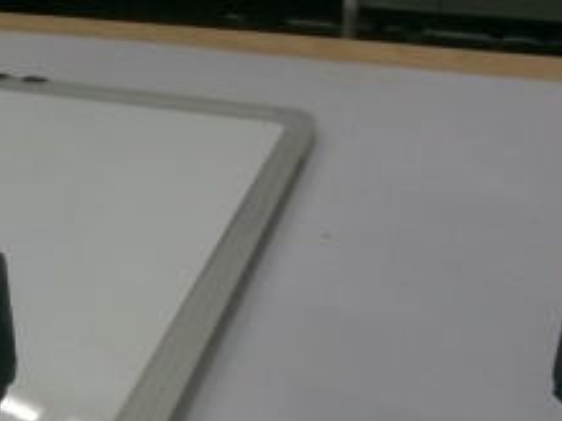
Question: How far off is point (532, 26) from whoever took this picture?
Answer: About 69.4 inches

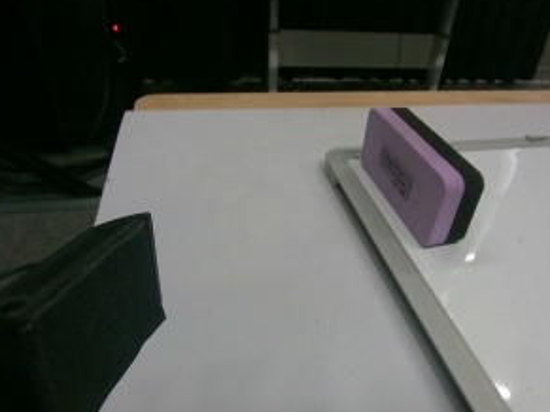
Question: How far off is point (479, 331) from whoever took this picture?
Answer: About 7.8 inches

